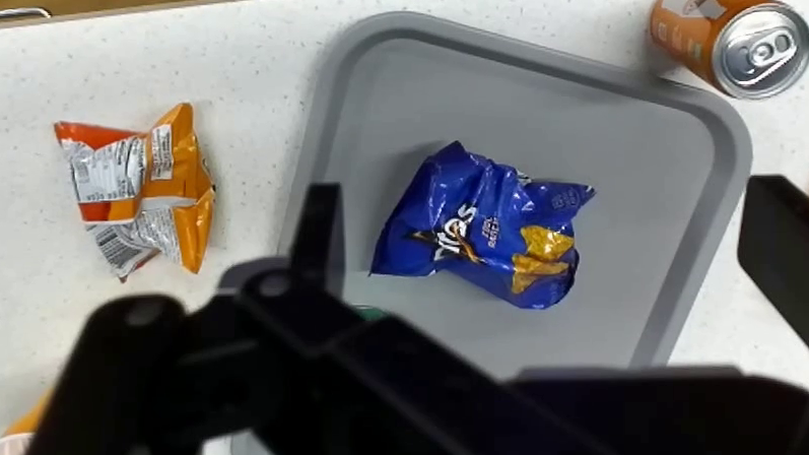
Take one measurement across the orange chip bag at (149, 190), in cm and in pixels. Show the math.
Actual size ≈ 8.6 cm
Edge pixels: (80, 210), (208, 175)
Apparent size = √((208 − 80)² + (210 − 175)²) = 133 px
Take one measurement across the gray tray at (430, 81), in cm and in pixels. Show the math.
Actual size ≈ 30.6 cm
Edge pixels: (301, 153), (709, 263)
Apparent size = √((709 − 301)² + (263 − 153)²) = 423 px
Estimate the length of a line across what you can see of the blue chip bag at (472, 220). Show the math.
Actual size ≈ 11.8 cm
Edge pixels: (398, 203), (573, 244)
Apparent size = √((573 − 398)² + (244 − 203)²) = 180 px
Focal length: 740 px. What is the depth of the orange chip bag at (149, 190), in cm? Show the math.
Distance from the camera = focal length × actual size ÷ apparent size = 740 × 8.6 ÷ 133 = 47.8 cm
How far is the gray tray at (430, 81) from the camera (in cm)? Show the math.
Distance from the camera = focal length × actual size ÷ apparent size = 740 × 30.6 ÷ 423 = 53.5 cm
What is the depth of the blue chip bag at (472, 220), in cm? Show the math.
Distance from the camera = focal length × actual size ÷ apparent size = 740 × 11.8 ÷ 180 = 48.5 cm
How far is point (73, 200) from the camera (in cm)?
53.4
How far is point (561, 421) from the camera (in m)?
0.079
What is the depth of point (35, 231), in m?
0.540
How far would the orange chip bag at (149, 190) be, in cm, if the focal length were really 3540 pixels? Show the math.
Distance from the camera = focal length × actual size ÷ apparent size = 3540 × 8.6 ÷ 133 = 228.9 cm
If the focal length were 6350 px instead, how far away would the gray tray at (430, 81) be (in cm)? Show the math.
Distance from the camera = focal length × actual size ÷ apparent size = 6350 × 30.6 ÷ 423 = 459.4 cm
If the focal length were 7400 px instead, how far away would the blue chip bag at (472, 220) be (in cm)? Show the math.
Distance from the camera = focal length × actual size ÷ apparent size = 7400 × 11.8 ÷ 180 = 485.1 cm
